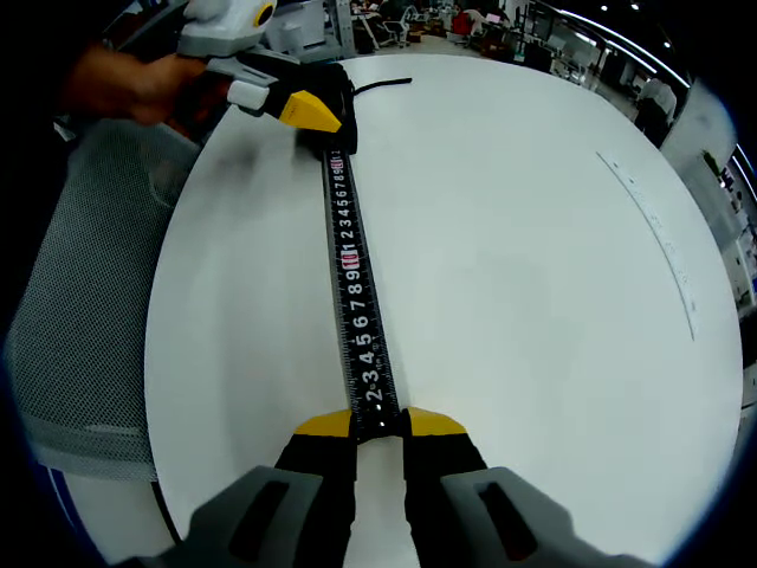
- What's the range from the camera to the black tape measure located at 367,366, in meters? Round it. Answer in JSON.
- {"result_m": 0.12}
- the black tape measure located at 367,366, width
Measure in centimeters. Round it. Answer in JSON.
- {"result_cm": 2}
